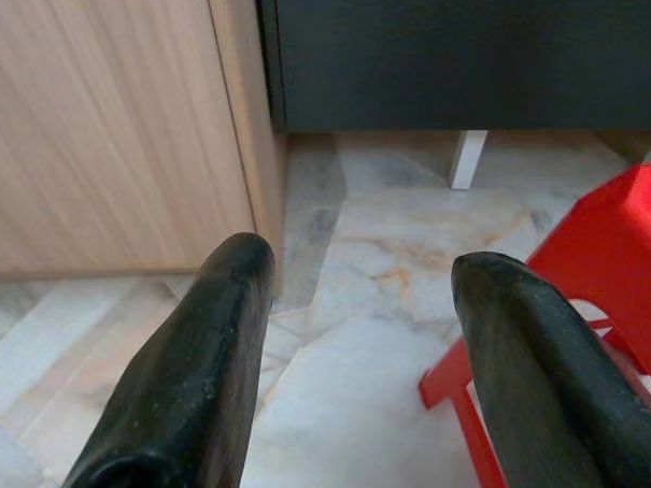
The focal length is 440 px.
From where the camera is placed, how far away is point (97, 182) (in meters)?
0.539

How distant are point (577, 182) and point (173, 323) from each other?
3.426ft

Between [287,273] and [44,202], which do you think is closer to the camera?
[44,202]

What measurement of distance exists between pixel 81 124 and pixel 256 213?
0.736 ft

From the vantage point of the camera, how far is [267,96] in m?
0.623

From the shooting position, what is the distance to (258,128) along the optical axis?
1.804 feet

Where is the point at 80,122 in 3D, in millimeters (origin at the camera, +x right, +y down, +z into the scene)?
(-263, -131, 470)

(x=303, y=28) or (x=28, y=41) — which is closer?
(x=28, y=41)

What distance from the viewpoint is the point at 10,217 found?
586 mm

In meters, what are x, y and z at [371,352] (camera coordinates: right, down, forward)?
(0.072, 0.169, 0.684)

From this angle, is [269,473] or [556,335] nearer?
[556,335]

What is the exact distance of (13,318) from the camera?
73.0 centimetres

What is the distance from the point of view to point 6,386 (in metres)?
0.658

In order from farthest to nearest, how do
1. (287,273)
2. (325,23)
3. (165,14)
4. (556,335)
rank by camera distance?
(287,273)
(325,23)
(165,14)
(556,335)

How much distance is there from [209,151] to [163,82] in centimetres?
9.2

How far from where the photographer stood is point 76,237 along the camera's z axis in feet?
2.035

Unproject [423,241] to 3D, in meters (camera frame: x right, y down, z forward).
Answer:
(0.187, -0.005, 0.831)

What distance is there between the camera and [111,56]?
413mm

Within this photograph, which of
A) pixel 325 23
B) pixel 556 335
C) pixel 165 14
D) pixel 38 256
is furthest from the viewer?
pixel 38 256

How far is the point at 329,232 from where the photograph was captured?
33.36 inches

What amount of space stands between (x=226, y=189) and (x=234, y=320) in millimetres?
502

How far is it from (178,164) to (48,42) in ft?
0.553

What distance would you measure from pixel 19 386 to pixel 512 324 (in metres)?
0.784
